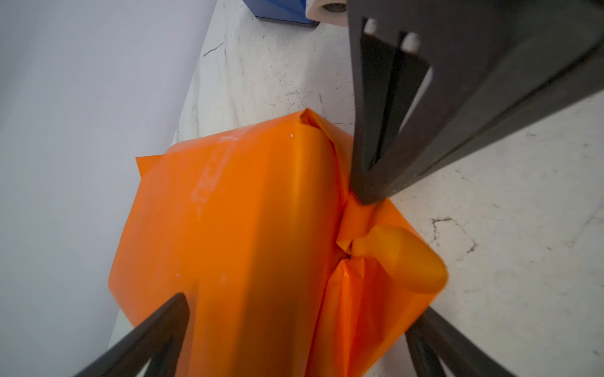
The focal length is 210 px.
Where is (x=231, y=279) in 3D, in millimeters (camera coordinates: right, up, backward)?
(-31, -41, -100)

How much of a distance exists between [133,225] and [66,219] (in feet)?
0.782

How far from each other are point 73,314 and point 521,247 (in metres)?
0.529

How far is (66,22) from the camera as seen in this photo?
31.8cm

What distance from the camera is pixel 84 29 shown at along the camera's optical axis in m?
0.333

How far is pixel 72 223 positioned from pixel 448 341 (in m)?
0.470

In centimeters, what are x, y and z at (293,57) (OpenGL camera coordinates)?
(-0.3, 14.2, -25.1)

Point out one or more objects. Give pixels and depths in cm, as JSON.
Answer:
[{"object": "dispenser", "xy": [281, 13], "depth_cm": 26.6}]

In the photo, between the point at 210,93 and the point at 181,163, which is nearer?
the point at 181,163

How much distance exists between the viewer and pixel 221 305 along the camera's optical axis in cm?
9.9

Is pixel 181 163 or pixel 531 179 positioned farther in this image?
pixel 181 163

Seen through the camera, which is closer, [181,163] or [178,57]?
[181,163]

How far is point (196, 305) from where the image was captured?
0.357 ft

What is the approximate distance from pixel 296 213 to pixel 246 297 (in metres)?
0.040

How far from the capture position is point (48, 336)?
30.9 cm

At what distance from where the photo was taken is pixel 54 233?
0.313m

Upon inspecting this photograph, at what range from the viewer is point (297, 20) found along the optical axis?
25.4 centimetres

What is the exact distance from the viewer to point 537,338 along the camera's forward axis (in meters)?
0.092
